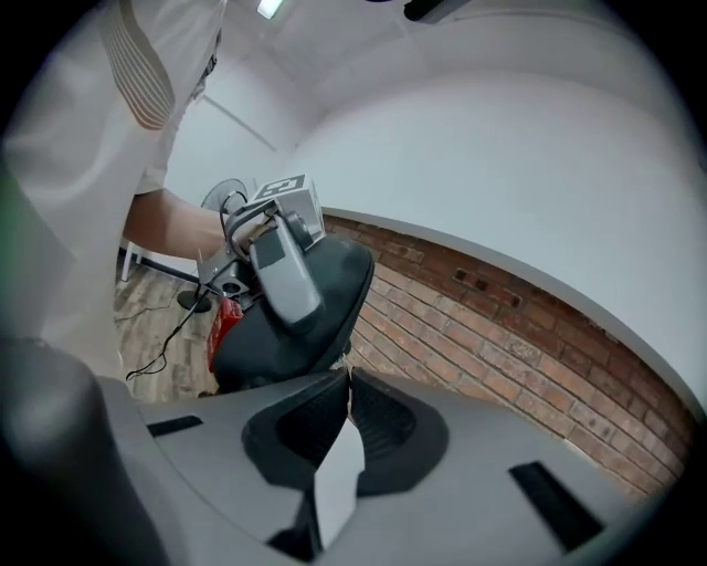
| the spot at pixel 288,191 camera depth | 5 in. |
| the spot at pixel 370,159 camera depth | 30 in. |
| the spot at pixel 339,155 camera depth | 39 in. |
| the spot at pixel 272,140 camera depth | 66 in. |
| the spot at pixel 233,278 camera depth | 5 in. |
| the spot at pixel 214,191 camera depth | 53 in. |
